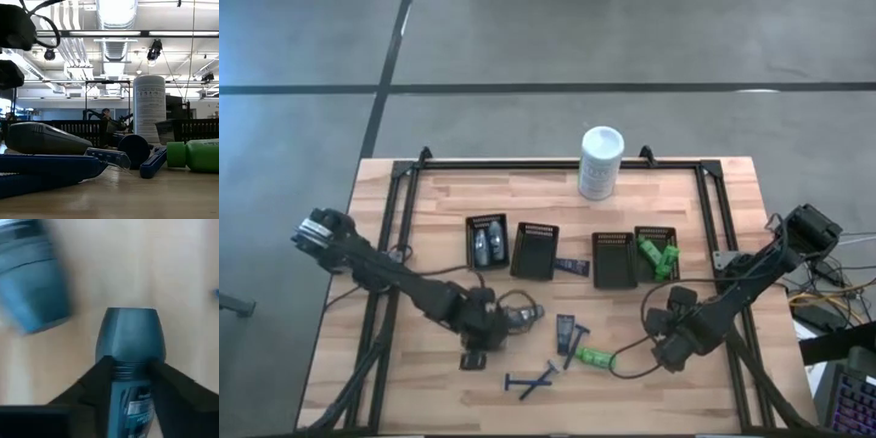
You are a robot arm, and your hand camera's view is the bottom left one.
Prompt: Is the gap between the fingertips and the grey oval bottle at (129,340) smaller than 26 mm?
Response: yes

